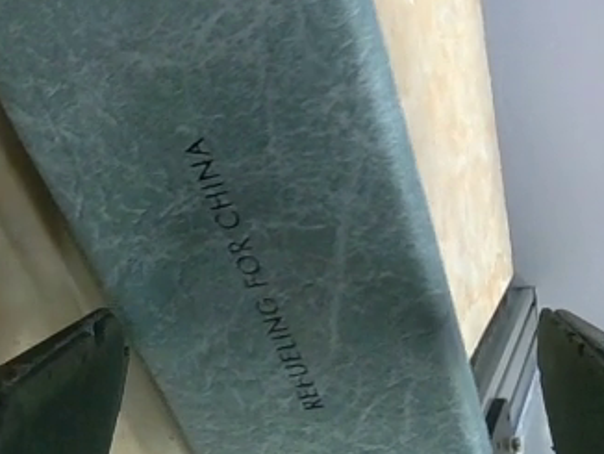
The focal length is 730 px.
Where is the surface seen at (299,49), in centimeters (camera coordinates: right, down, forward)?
(0.0, -2.7, 11.2)

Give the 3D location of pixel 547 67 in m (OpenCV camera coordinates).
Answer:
(0.226, -0.146, 0.656)

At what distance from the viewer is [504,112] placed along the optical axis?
2.234ft

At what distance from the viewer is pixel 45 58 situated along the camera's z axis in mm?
119

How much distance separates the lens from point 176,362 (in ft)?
0.493

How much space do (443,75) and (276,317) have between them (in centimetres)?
37.4

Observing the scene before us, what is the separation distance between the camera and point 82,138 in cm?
12.5

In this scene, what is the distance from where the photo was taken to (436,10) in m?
0.477

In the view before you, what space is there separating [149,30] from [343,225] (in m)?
0.046

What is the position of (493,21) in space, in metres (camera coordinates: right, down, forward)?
(0.178, -0.190, 0.664)

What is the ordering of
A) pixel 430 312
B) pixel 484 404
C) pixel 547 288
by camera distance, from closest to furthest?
pixel 430 312 → pixel 484 404 → pixel 547 288

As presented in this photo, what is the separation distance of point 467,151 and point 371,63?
0.427 m

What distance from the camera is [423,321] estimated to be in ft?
0.449

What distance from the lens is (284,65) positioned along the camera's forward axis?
0.373ft

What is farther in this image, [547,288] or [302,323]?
[547,288]

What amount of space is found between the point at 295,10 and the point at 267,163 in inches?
1.05

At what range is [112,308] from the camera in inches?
5.78

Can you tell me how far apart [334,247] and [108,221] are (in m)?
0.042

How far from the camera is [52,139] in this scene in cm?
12.6

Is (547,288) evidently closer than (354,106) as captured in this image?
No

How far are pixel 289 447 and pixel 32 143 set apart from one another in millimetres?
83

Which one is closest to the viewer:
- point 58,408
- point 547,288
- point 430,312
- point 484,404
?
point 58,408
